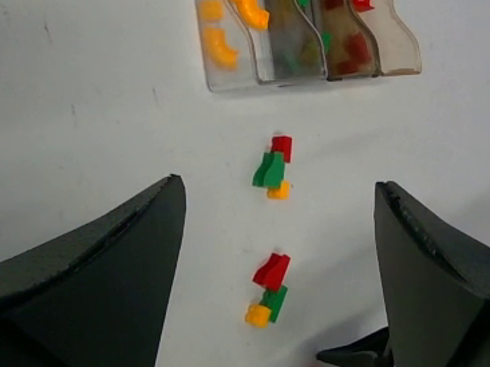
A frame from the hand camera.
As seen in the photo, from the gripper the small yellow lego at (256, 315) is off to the left.
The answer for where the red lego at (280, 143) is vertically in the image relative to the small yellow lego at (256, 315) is up.
